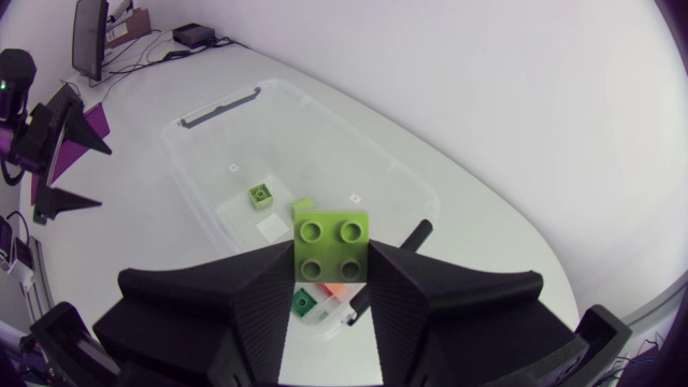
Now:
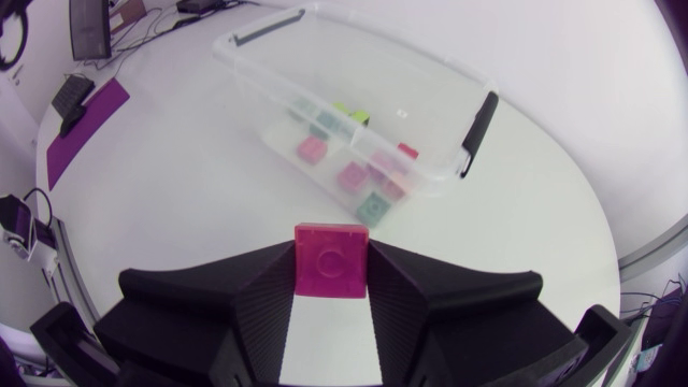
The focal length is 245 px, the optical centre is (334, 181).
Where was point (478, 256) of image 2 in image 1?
hidden
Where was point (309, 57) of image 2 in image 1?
[265, 134]
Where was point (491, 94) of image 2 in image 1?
[425, 221]
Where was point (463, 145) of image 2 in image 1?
[357, 298]
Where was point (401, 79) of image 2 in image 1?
[346, 176]
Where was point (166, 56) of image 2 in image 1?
[150, 92]
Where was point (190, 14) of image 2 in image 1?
[183, 46]
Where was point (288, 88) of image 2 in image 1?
[205, 211]
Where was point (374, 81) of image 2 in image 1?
[322, 171]
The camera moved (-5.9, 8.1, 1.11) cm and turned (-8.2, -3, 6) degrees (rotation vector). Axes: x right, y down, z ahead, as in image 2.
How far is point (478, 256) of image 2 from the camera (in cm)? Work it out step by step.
In image 1: hidden, so can't triangulate
Depth by eye ≈ 29.4 cm
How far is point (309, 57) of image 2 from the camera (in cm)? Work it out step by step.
In image 1: (265, 134)
Lens distortion: too large to triangulate
Depth by eye ≈ 35.1 cm
